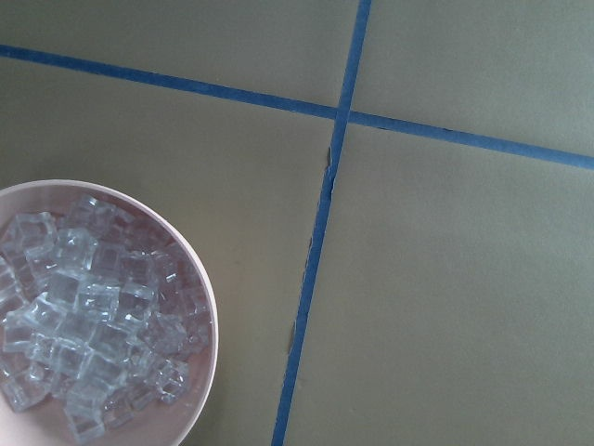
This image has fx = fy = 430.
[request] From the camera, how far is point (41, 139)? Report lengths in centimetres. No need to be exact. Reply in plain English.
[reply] It's about 37 centimetres away.
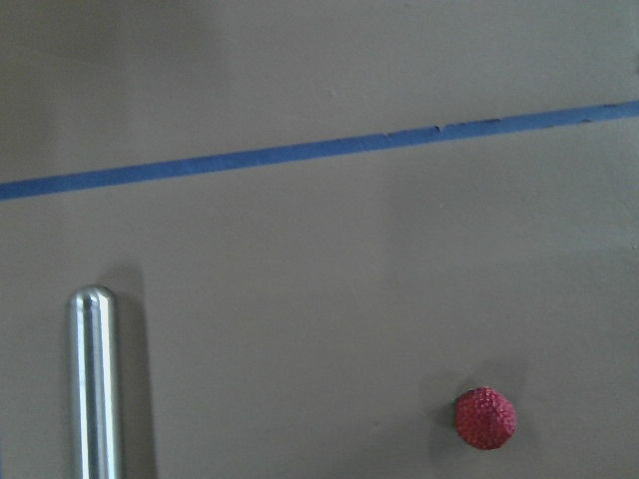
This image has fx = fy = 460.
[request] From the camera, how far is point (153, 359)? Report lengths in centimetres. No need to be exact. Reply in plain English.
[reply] It's about 25 centimetres away.
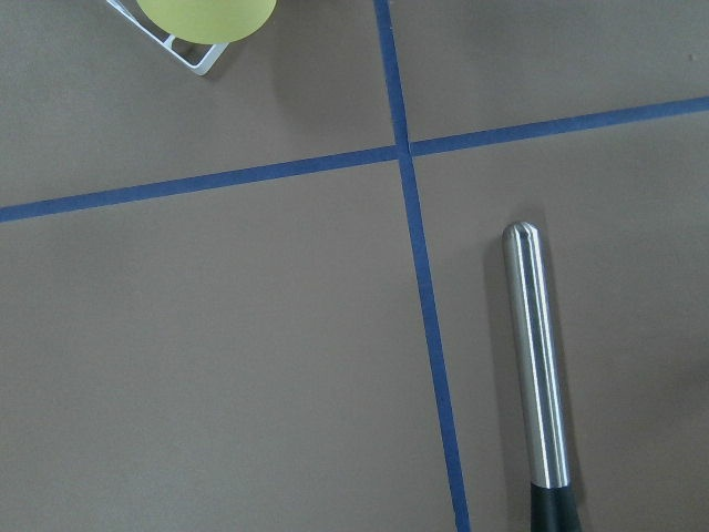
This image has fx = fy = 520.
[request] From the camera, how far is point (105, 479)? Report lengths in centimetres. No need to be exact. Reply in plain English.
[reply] It's about 36 centimetres away.
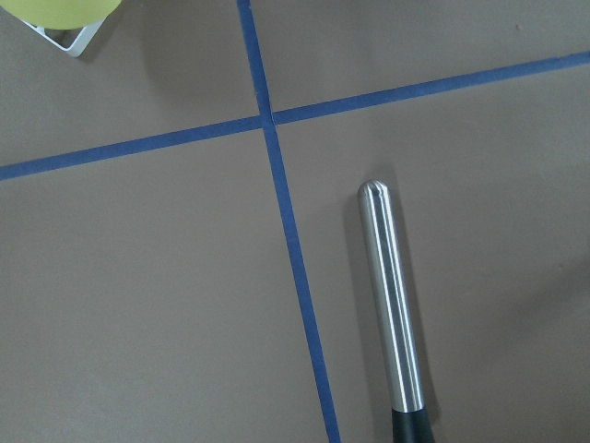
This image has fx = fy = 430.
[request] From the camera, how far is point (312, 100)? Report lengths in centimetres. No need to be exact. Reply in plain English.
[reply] It's about 33 centimetres away.
